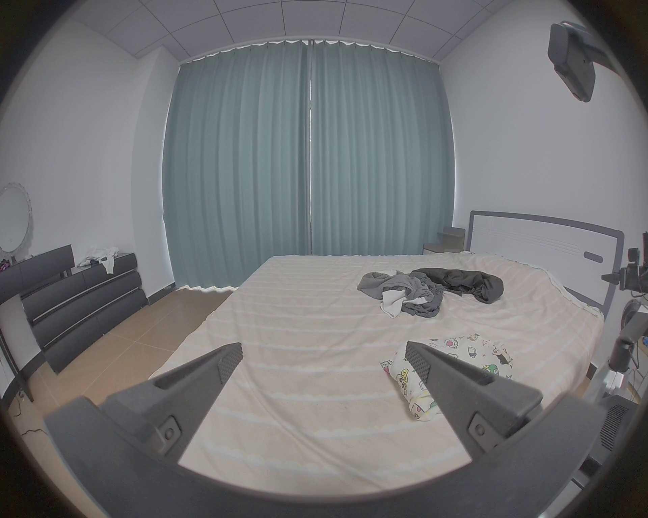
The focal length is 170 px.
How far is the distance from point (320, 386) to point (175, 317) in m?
1.602

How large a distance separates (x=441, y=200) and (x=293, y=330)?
2.113 meters

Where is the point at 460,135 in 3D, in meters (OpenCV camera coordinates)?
(1.564, -1.418, 1.397)

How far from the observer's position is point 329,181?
159.6cm

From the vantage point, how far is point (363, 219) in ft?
5.617

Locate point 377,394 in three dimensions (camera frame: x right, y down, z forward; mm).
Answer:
(109, 276, 294)

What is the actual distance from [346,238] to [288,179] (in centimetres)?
81.1

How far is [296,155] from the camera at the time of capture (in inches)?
59.58

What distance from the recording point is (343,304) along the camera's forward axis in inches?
26.97

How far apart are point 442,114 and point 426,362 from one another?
2630mm

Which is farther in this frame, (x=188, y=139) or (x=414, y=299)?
(x=188, y=139)

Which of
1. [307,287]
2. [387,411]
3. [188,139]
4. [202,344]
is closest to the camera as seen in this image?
[387,411]

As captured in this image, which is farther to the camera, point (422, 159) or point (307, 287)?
point (422, 159)

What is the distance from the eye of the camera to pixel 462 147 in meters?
1.420

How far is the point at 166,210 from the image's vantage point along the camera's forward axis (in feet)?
4.925

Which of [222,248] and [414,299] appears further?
[222,248]

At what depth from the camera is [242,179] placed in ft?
5.029

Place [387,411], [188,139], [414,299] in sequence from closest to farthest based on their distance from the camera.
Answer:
[387,411] → [414,299] → [188,139]

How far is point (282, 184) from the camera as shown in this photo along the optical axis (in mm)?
1575

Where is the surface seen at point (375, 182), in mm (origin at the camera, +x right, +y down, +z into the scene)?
(513, -771, 1625)

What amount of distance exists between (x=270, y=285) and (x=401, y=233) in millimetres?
1487

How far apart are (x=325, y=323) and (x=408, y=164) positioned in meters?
1.826

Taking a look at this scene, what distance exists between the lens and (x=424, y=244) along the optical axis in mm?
1881
